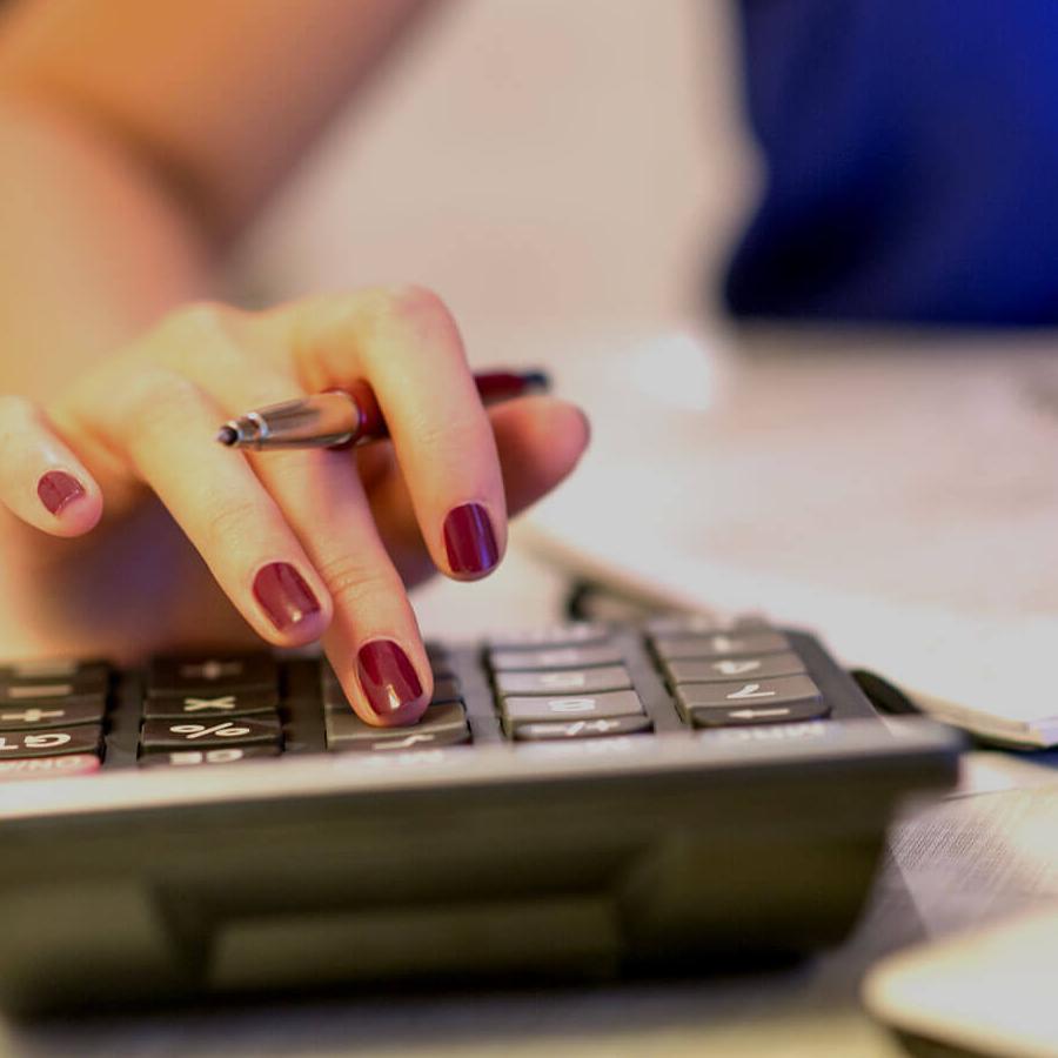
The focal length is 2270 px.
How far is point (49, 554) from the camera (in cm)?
67.4
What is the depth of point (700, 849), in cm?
52.6
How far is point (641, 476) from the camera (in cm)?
95.3
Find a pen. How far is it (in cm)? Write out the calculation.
Location: (348, 415)
Edge pixels: (216, 439), (548, 380)
Span in pixels = √((548 − 216)² + (439 − 380)²) = 337 px
True span ≈ 9.5 cm
Distance from the camera = focal length × true span / span in pixels = 2270 × 9.5 / 337 = 64.0 cm
